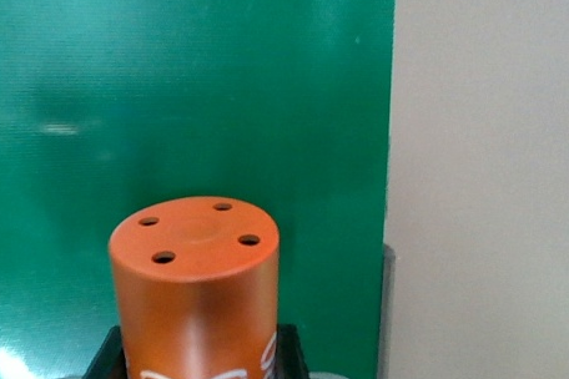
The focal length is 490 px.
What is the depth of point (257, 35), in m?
0.165
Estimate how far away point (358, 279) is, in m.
0.188
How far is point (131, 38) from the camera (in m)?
0.159
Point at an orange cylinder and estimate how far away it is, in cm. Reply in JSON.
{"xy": [196, 257], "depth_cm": 11.5}
